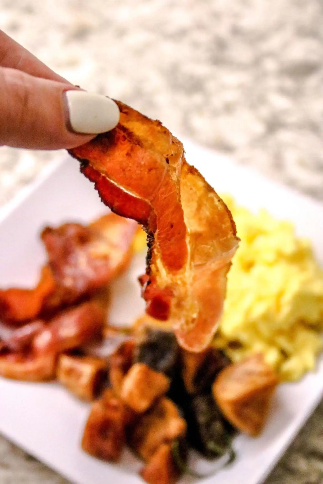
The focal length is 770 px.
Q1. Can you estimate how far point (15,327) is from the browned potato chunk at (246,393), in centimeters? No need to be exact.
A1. 12

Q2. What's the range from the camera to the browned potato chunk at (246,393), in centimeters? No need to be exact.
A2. 30

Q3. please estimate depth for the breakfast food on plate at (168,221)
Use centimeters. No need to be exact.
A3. 22

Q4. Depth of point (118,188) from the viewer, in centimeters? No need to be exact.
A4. 21

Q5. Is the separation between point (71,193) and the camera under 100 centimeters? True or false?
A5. True

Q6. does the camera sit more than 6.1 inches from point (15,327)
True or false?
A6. True

